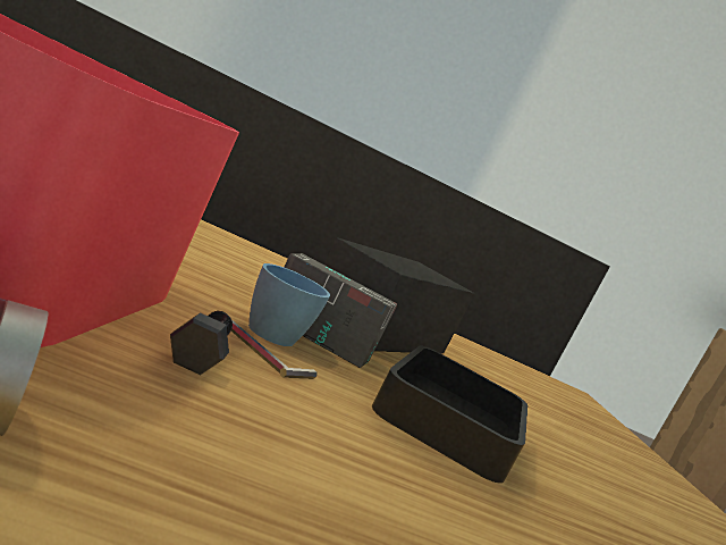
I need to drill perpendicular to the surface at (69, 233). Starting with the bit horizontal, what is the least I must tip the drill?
0°.
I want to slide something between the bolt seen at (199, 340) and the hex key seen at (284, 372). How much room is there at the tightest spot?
3.2 cm.
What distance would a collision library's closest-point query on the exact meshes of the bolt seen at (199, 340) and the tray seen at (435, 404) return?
12.0 cm.
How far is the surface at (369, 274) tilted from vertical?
0°.
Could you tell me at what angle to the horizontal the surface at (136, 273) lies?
90°.
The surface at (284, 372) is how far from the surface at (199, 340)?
8.6 cm.
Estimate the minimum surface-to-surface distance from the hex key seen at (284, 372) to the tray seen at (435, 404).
4.7 cm.
